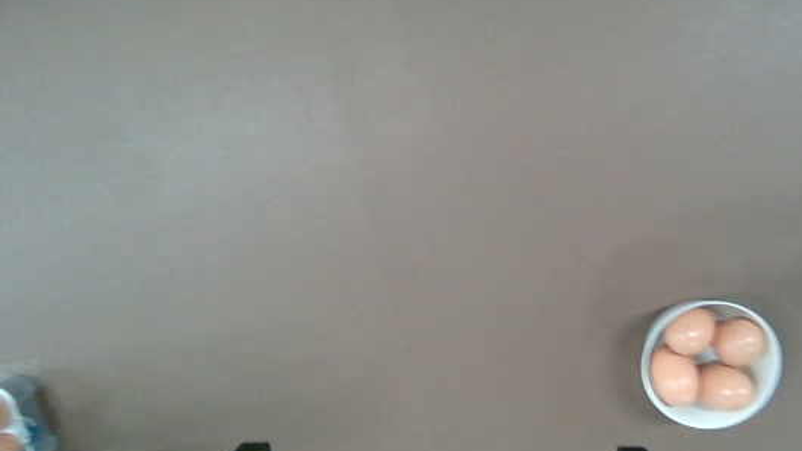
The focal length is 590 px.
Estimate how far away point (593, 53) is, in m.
0.510
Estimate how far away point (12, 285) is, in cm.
57.9
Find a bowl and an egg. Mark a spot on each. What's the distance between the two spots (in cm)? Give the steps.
Bowl: at (764, 371), depth ≈ 51.7 cm
Egg: at (674, 376), depth ≈ 51.1 cm
Offset in the image plane ≈ 8.3 cm
Depth offset = 51.7 − 51.1 = 0.6 cm
Distance = √(offset in the image plane² + depth offset²) = √(8.3² + 0.6²) = 8.3 cm
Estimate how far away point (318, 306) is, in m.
0.566
